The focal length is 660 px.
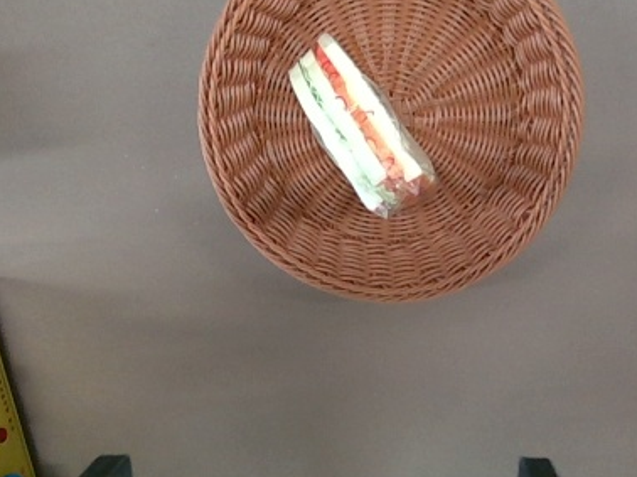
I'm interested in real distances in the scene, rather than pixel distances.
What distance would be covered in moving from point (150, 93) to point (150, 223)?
11.4 centimetres

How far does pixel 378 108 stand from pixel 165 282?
272 mm

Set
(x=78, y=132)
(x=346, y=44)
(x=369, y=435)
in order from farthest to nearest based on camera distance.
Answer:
(x=369, y=435)
(x=78, y=132)
(x=346, y=44)

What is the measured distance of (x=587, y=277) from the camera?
0.576m

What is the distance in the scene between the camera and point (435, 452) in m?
0.644

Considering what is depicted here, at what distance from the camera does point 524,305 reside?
1.936ft

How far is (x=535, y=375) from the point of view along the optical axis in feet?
1.999

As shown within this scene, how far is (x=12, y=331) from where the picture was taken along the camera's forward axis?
2.120 feet

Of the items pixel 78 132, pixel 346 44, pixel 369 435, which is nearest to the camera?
pixel 346 44

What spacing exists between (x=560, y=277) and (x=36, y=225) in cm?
47.7

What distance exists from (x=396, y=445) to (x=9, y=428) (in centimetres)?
37.1

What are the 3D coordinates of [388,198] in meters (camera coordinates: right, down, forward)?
(0.048, -0.027, 0.443)

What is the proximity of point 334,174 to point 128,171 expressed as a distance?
0.594 ft

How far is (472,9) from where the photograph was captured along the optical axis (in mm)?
512

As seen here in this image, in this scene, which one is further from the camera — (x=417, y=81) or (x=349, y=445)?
(x=349, y=445)

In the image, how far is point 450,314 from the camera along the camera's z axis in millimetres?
599

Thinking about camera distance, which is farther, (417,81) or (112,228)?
(112,228)

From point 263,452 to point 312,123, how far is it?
1.148 ft

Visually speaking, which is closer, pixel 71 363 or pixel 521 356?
pixel 521 356

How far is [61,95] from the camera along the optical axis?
0.575 metres

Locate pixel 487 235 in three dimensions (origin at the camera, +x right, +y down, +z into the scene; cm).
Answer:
(14.3, -0.3, 53.8)

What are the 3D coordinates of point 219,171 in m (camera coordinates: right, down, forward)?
(-0.076, -0.052, 0.523)

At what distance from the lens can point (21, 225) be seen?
61.3 cm
